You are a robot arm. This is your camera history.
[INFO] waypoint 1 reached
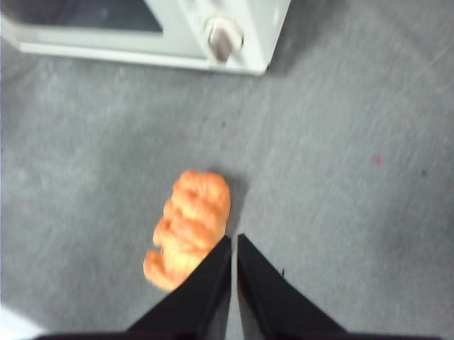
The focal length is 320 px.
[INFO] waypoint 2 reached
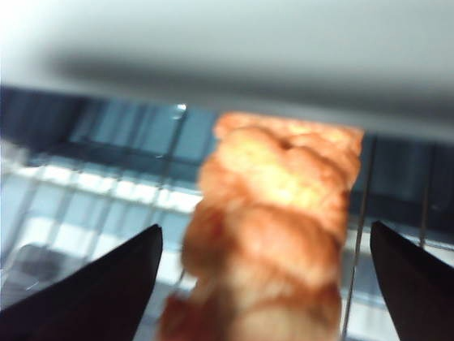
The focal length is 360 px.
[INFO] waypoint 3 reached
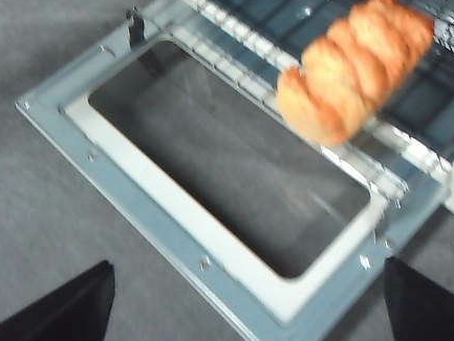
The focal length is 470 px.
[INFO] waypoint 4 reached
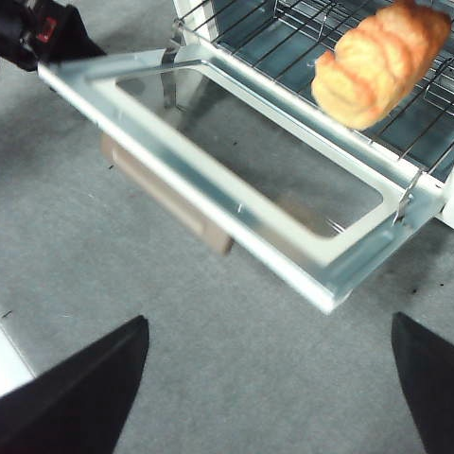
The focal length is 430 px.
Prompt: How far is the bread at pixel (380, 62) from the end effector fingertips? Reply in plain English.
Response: About 0.230 m from the bread at pixel (380, 62).

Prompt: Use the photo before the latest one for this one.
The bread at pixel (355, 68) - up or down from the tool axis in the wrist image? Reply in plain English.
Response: It's up.

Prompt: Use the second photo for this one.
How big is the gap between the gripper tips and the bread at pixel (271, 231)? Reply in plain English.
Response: approx 0.020 m

